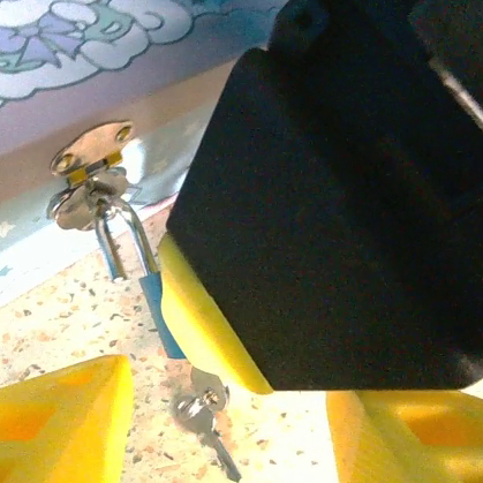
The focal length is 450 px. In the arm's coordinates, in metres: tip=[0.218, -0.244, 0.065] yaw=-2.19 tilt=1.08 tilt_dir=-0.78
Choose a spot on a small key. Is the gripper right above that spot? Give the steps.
Small key: at (193, 414)
Where the gripper would land: (228, 379)
Error right in the image ≈ 0.005 m (measured in the arm's xy plane; from this camera angle, the point appears left of the landing spot)
Error up in the image ≈ 0.002 m
Image right, in the arm's axes = (cos(yaw), sin(yaw)) = (cos(-2.19), sin(-2.19)) = (-0.580, -0.814)
Image up, in the arm's axes = (-sin(yaw), cos(yaw)) = (0.814, -0.580)
Move = error right × image right + error up × image up = 0.005 × (-0.580, -0.814) + 0.002 × (0.814, -0.580) = (-0.001, -0.005) m
Goal = tip + move = (0.218, -0.244) + (-0.001, -0.005) = (0.217, -0.249) m
Length of the move = √((-0.001)² + (-0.005)²) = 0.005 m
Lined up (within 0.02 m)? 0.005 < 0.02, so yes
